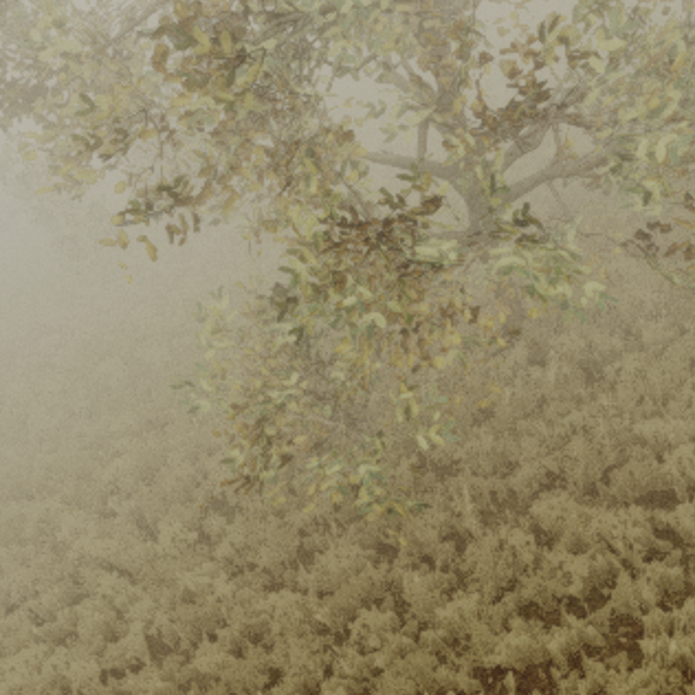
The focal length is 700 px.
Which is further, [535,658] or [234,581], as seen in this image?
[234,581]

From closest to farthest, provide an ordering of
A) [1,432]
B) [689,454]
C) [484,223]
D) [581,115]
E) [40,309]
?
[581,115] → [689,454] → [484,223] → [1,432] → [40,309]

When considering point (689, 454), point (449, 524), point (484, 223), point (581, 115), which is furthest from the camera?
point (484, 223)

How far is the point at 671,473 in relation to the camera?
7774mm

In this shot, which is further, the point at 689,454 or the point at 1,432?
the point at 1,432

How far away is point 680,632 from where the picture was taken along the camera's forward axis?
6.22 meters

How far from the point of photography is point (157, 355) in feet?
48.0

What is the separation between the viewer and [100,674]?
780cm

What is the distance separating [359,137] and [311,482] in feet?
59.4

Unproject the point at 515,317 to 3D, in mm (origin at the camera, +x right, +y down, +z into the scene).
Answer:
(2564, -390, 10870)

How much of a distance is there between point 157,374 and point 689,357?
937cm

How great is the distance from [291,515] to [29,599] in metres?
4.27

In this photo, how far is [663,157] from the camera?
18.1 ft

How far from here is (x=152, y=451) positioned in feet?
38.2

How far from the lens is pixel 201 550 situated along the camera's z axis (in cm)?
962

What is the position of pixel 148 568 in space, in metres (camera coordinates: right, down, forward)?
(-2.72, 3.05, 9.32)

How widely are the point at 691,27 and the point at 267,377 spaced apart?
5859 millimetres

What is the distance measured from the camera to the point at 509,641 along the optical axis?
647cm

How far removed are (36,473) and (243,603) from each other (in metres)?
5.90

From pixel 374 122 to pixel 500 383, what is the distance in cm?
1721

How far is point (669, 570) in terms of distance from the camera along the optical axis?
6635 millimetres

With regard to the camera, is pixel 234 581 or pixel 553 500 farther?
pixel 234 581

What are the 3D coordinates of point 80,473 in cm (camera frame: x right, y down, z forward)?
(-459, 222, 1187)
